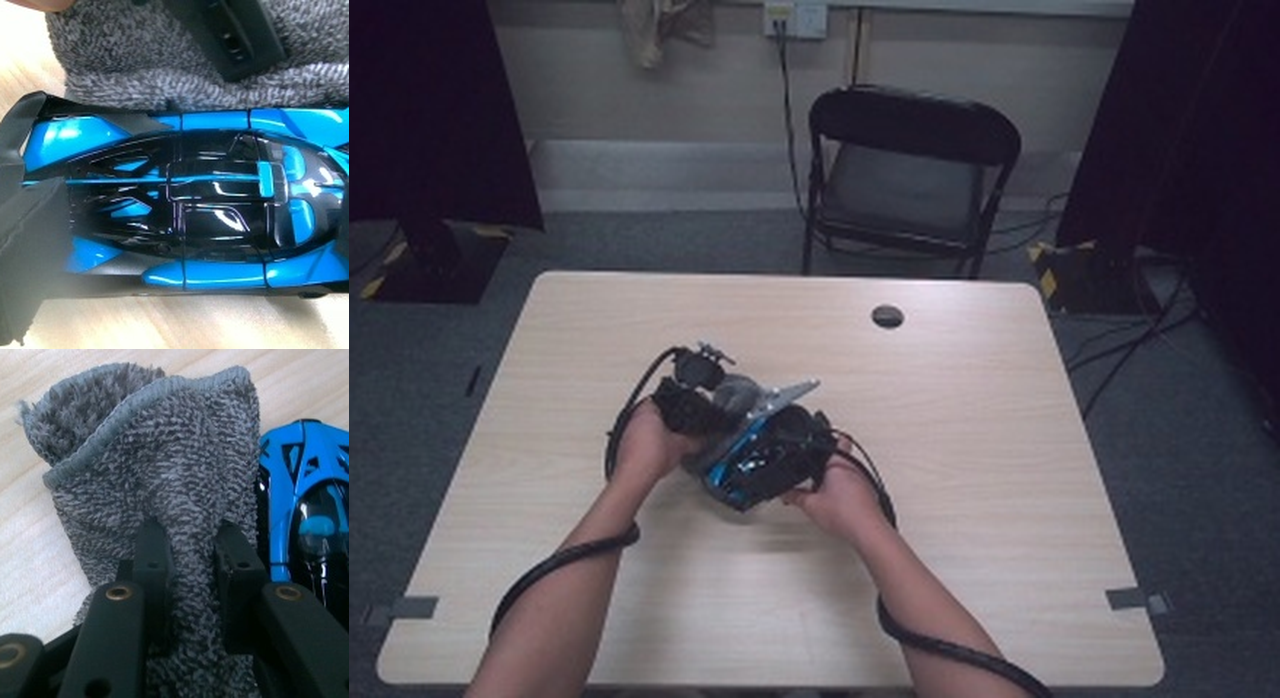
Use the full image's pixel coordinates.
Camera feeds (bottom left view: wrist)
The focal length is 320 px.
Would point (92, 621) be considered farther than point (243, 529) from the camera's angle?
No

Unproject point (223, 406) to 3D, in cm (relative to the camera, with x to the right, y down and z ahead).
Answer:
(1.4, -3.5, 9.5)

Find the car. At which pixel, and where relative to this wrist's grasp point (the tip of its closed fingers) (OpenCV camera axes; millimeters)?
(342, 538), offset (56, -2, 0)

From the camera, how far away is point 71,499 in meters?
0.091

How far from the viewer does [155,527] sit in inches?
3.41

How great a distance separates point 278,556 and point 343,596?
2.3 cm

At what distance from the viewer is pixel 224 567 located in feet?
0.245

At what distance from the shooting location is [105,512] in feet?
0.299

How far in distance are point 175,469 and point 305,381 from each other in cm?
11.5

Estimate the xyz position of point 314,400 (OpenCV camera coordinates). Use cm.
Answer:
(6.9, -6.1, 15.9)

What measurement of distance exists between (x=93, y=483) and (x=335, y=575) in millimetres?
81

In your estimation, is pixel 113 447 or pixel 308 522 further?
pixel 308 522

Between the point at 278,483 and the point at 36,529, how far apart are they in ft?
0.311

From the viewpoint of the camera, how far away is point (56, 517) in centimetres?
12.6

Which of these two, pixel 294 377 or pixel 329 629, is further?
pixel 294 377

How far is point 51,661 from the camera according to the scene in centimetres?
6.3

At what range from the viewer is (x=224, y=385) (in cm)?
9.5

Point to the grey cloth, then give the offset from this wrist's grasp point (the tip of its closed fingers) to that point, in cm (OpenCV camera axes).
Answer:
(153, 442), offset (-0.9, -2.9, -2.8)

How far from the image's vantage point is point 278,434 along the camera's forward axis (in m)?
0.131
